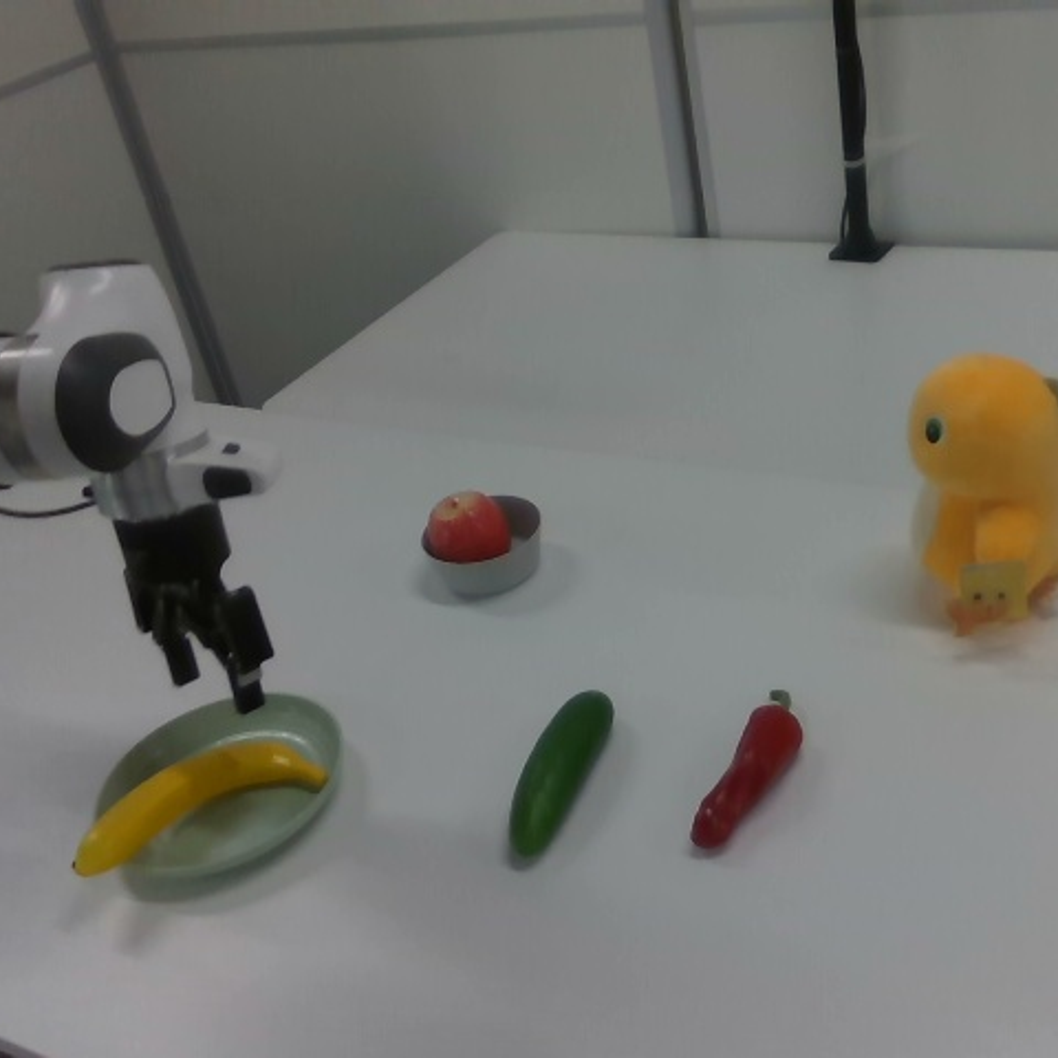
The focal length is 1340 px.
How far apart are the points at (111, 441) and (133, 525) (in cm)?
14.2
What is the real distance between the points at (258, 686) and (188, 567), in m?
0.107
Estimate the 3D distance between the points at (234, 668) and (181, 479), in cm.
15.0
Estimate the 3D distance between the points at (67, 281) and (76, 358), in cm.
8.3
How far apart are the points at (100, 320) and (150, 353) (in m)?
0.037
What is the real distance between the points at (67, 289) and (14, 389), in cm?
9.1
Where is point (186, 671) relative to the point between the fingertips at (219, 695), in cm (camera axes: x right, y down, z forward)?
-3.4, -1.7, 2.3
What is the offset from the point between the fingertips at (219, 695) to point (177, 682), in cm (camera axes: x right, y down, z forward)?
-4.0, -0.8, 1.8
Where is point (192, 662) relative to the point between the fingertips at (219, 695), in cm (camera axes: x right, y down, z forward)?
-3.0, -2.4, 2.6
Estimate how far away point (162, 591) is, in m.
1.032
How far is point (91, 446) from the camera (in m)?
0.847
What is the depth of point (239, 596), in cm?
98.3
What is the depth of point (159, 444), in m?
0.944
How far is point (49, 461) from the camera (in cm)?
84.8
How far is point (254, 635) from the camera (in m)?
1.001
